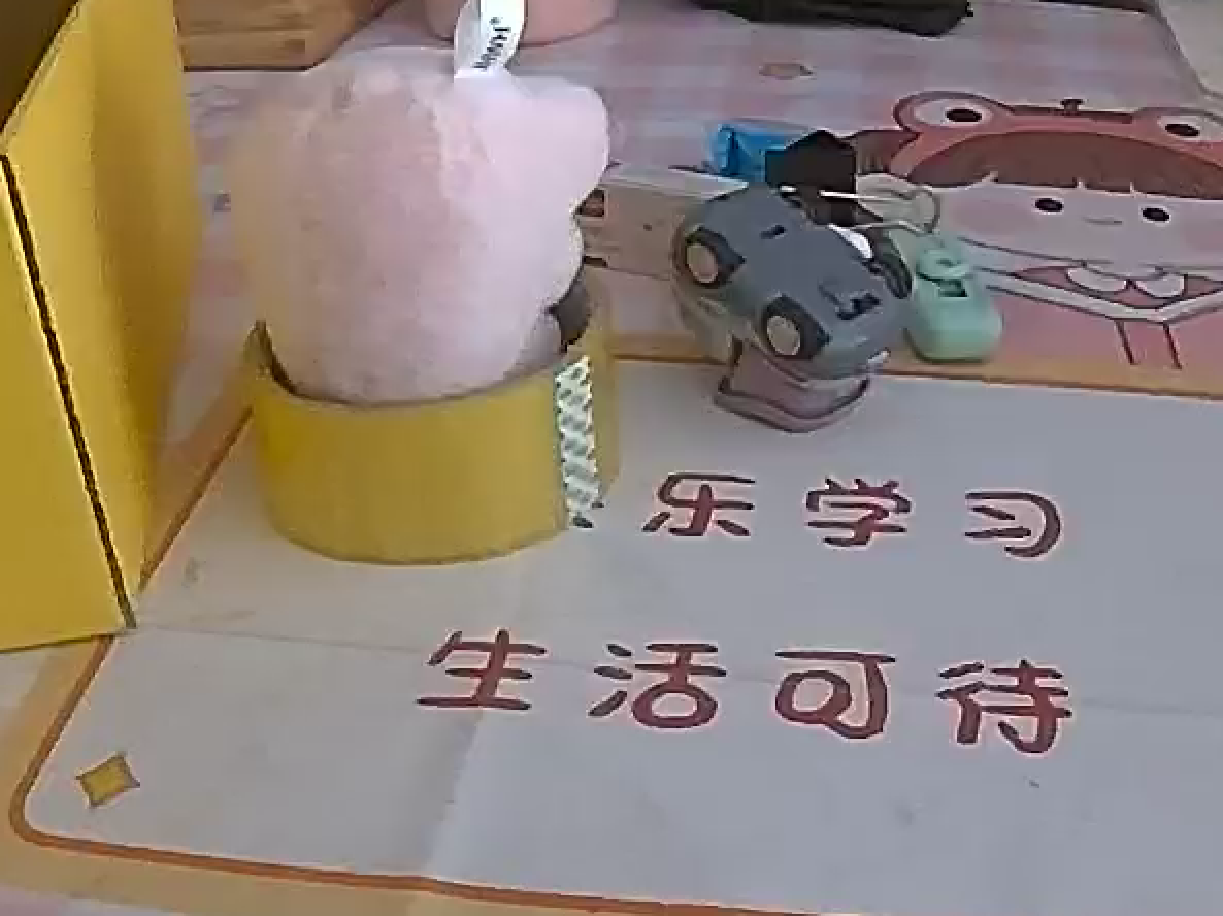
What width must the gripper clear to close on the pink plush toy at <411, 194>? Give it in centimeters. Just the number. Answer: 7.8
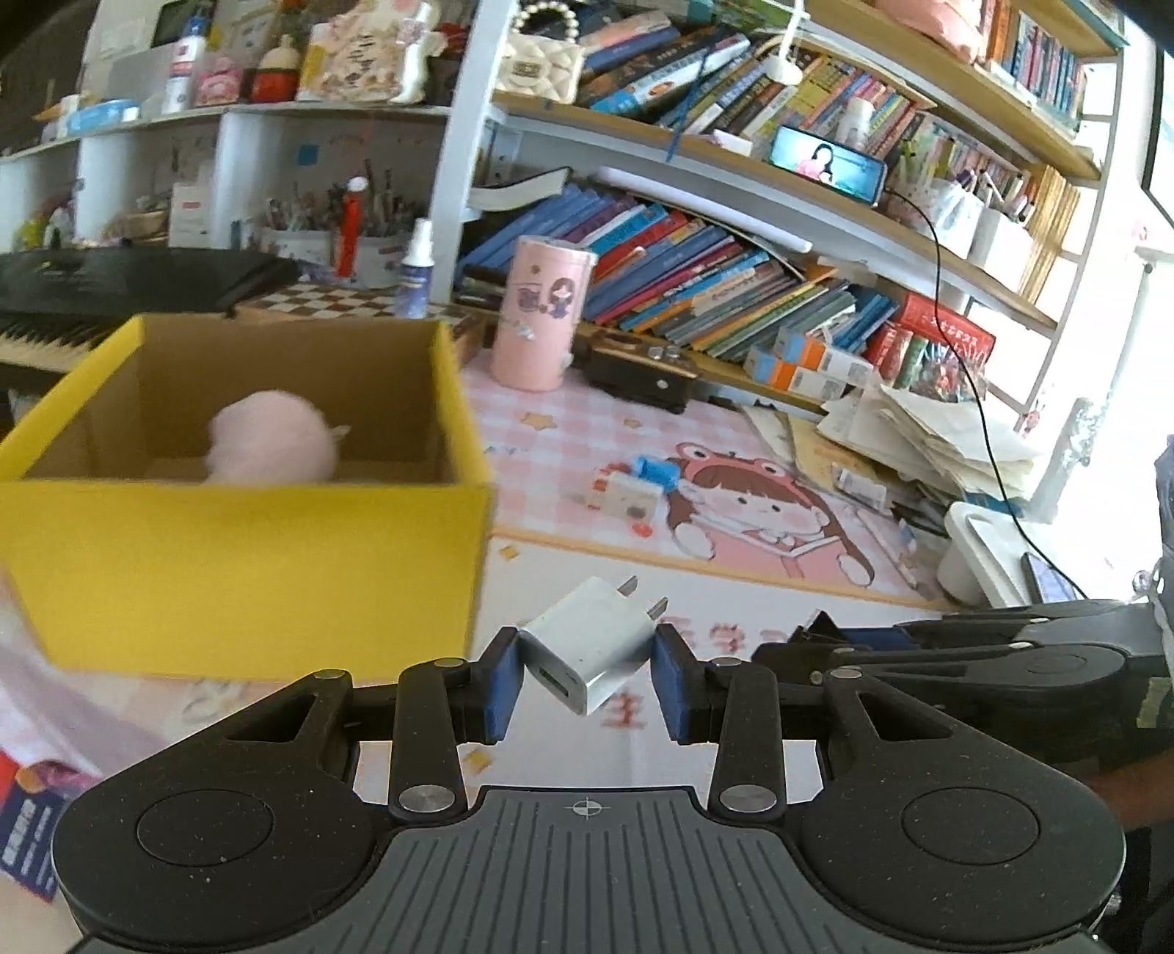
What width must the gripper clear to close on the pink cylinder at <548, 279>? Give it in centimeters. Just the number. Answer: 8.1
